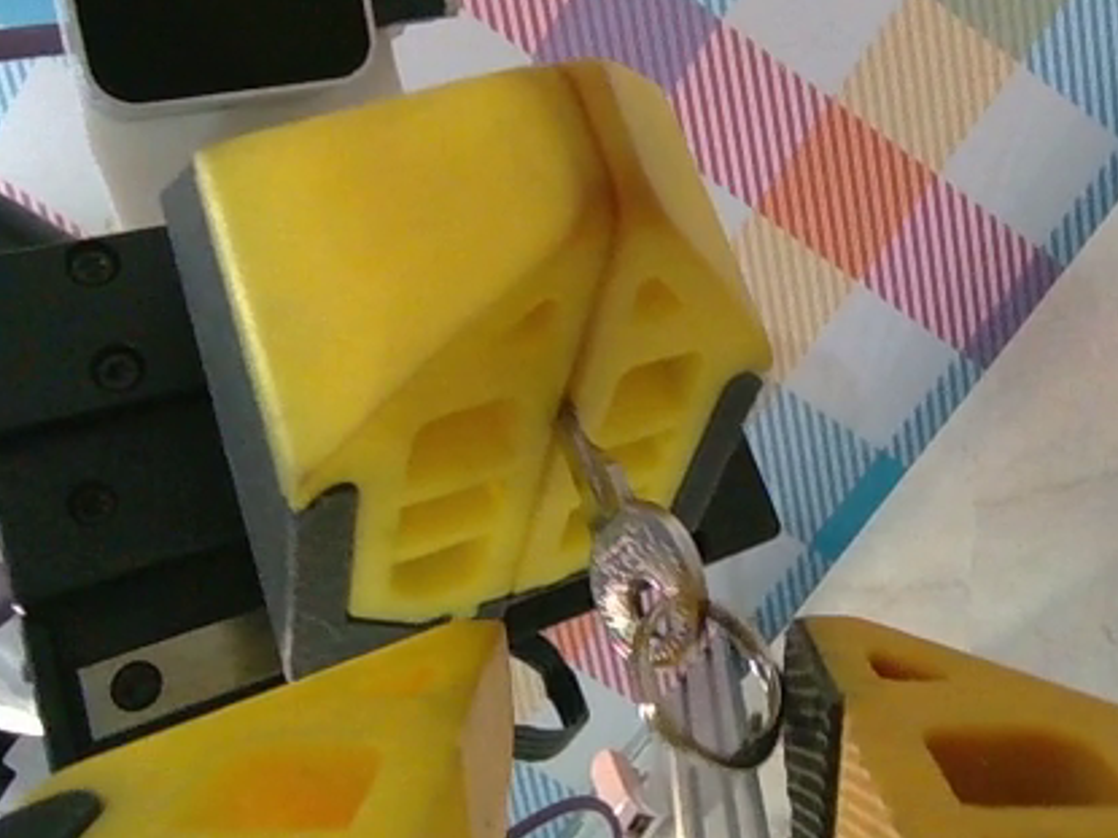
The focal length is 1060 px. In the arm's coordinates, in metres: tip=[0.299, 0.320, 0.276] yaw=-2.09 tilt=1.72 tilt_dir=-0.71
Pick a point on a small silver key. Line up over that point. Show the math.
Small silver key: at (639, 556)
Spot straight below the gripper: (648, 675)
Gap right in the image: about 0.009 m
Gap up in the image: about -0.001 m
Image right, in the arm's axes = (cos(yaw), sin(yaw)) = (cos(-2.09), sin(-2.09)) = (-0.496, -0.868)
Image up, in the arm's axes = (-sin(yaw), cos(yaw)) = (0.868, -0.496)
Move = gap right * image right + gap up * image up = 0.009 * (-0.496, -0.868) + (-0.001) * (0.868, -0.496) = (-0.005, -0.007) m
Target = tip + move = (0.299, 0.320) + (-0.005, -0.007) = (0.294, 0.313) m
Distance to move = sqrt((-0.005)^2 + (-0.007)^2) = 0.009 m
Lined up before the move (within 0.02 m)? 0.009 < 0.02, so yes
